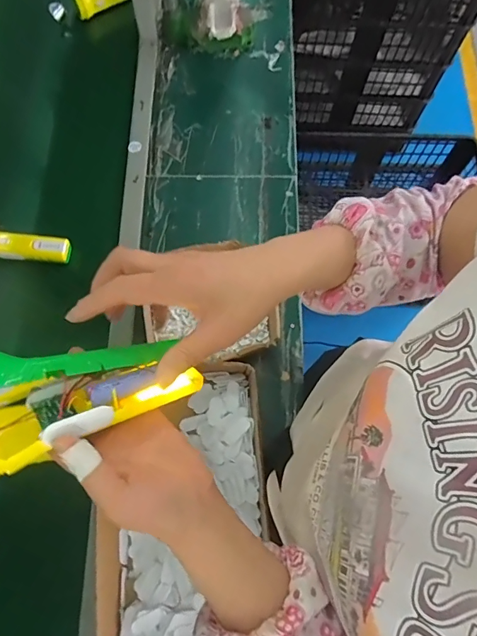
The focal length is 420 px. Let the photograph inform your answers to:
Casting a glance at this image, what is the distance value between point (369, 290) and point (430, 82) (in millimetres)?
1489

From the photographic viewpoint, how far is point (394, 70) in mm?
1452

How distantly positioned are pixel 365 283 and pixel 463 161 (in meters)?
1.262

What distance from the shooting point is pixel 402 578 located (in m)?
0.221

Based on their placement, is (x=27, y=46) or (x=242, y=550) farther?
(x=27, y=46)

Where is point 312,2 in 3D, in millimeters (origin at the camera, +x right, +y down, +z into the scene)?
(220, -956, 1344)

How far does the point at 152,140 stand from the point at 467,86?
1298mm

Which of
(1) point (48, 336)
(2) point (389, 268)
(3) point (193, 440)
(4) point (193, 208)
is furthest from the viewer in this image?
(1) point (48, 336)

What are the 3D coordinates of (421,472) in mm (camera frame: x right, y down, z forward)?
(105, 90, 243)

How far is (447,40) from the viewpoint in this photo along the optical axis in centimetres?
138.8

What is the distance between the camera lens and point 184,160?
0.851 metres

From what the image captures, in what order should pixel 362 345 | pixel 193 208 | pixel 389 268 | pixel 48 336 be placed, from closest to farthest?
pixel 389 268 < pixel 362 345 < pixel 193 208 < pixel 48 336

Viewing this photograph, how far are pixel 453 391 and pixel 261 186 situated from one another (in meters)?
0.664

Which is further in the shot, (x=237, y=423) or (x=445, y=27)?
(x=445, y=27)

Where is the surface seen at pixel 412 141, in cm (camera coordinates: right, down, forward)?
(53.1, -53.9, 135.4)

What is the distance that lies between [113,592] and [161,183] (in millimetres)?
704

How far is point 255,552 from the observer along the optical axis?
0.304m

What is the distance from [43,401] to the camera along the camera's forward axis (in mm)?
287

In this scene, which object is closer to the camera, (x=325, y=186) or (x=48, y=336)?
(x=48, y=336)

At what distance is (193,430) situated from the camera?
0.644m

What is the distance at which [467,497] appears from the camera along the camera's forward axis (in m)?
0.220

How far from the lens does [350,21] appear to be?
134.7cm

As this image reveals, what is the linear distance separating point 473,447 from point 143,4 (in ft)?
3.419
